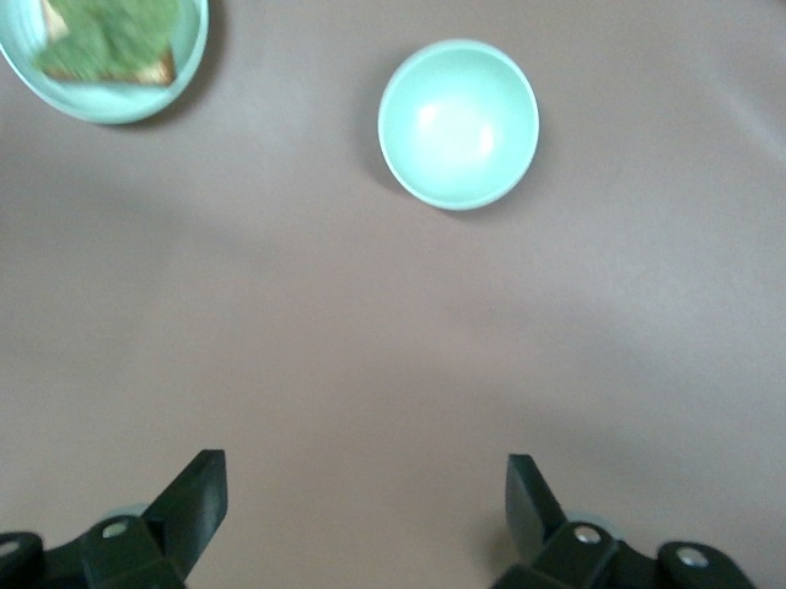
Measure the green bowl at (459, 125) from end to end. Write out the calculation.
Real size ≈ 14.2 cm
Edges: (458, 39), (458, 209)
Size in pixels = 209 - 39 = 170 px
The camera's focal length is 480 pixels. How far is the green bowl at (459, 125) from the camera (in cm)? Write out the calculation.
Distance from the camera = focal length * real size / size in pixels = 480 * 14.2 / 170 = 40.1 cm
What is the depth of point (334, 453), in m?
0.52
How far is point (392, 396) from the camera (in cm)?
50.9
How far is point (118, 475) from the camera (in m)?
0.54
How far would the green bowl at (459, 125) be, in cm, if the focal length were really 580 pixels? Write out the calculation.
Distance from the camera = focal length * real size / size in pixels = 580 * 14.2 / 170 = 48.4 cm
